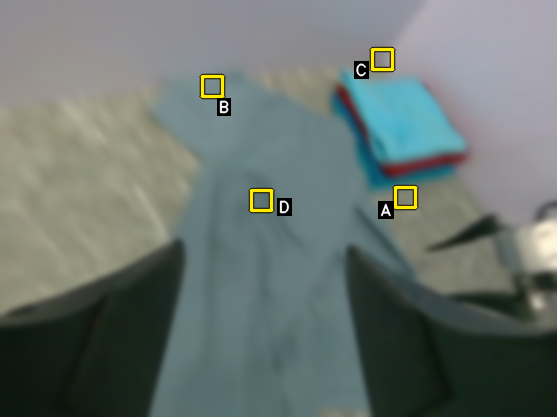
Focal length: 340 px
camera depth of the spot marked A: 67 centimetres
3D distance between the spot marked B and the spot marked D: 24 centimetres
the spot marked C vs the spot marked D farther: the spot marked C
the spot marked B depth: 62 centimetres
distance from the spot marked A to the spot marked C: 40 centimetres
